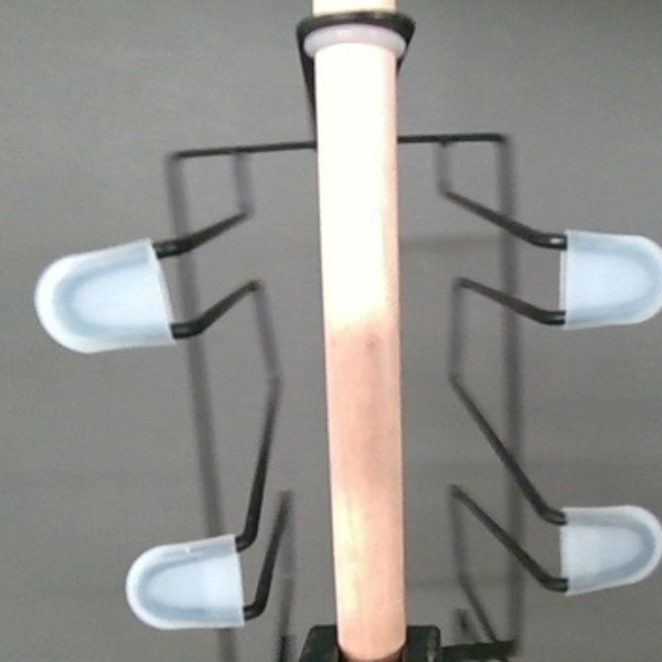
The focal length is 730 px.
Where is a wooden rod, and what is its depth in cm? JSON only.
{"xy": [354, 74], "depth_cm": 12.5}
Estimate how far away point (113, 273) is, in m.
0.143
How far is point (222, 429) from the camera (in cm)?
52.1
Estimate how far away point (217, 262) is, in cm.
49.2
